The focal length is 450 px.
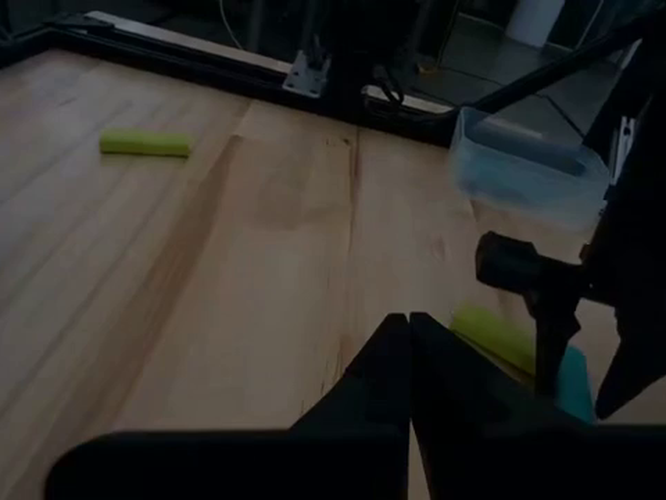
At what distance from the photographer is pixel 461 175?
0.506m

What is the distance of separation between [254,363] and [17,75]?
1.441 ft

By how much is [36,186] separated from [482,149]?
1.353 ft

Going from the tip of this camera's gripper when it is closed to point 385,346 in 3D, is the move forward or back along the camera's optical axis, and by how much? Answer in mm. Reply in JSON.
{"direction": "back", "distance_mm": 26}

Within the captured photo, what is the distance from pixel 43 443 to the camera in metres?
0.219

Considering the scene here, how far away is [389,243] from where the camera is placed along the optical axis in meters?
0.407

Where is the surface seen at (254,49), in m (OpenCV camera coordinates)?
(-0.476, -1.228, 2.799)

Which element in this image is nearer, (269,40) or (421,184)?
(421,184)

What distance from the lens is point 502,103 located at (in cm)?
57.5

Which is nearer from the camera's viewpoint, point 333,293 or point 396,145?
point 333,293

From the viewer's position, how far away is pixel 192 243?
0.350 m

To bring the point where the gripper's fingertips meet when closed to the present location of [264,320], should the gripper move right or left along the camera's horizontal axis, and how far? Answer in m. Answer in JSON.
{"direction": "left", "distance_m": 0.064}

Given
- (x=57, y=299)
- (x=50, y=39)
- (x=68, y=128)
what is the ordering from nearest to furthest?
1. (x=57, y=299)
2. (x=68, y=128)
3. (x=50, y=39)

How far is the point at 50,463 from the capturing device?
21.3cm

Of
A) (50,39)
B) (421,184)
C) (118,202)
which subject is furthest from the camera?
(50,39)

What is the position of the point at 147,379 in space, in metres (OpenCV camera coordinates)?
(-0.102, 0.072, 0.255)

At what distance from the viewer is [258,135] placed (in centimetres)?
51.6

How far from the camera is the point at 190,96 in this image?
557mm

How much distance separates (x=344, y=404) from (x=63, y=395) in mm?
231

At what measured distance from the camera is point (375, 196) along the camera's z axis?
467 millimetres

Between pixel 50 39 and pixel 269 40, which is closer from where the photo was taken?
pixel 50 39

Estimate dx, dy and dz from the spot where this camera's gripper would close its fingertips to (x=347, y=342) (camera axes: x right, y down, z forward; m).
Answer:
(-0.008, 0.043, 0.198)

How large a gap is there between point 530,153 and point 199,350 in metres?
0.488

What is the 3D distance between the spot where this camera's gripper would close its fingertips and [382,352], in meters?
0.030

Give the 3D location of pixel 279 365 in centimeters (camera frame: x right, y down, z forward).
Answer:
(-3.2, 7.2, 28.0)

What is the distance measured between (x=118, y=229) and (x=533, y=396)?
1.120 ft

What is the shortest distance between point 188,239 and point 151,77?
0.323m
